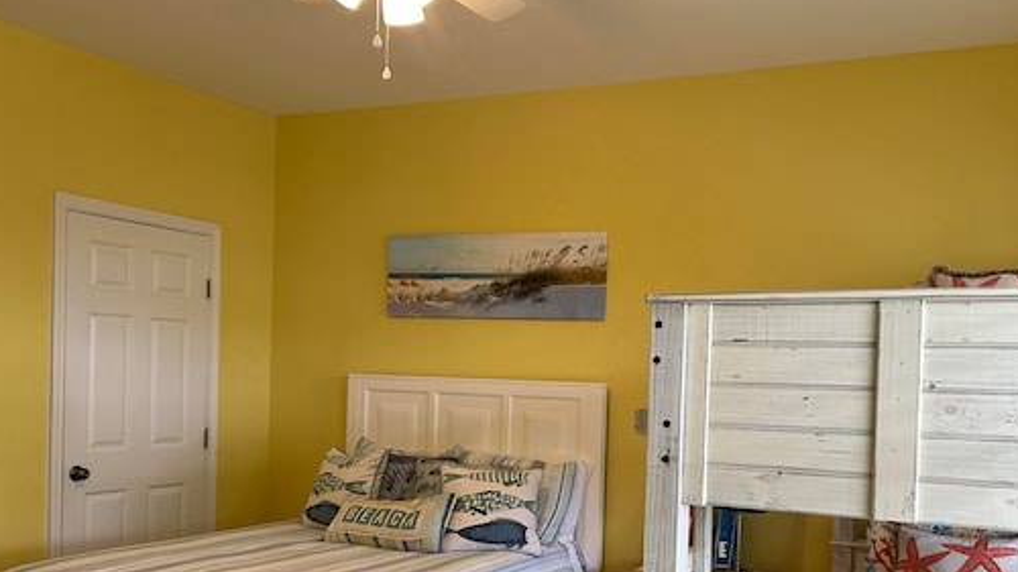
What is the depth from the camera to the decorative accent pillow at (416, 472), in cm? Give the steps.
Opposite edges: (385, 455), (456, 460)
Physical span across the line of sight ≈ 30.2 cm
Span in pixels = √((456 - 385)² + (460 - 455)²) = 71 px
Focal length ≈ 970 px
Depth = focal length × physical span / span in pixels = 970 × 30.2 / 71 = 412.6 cm
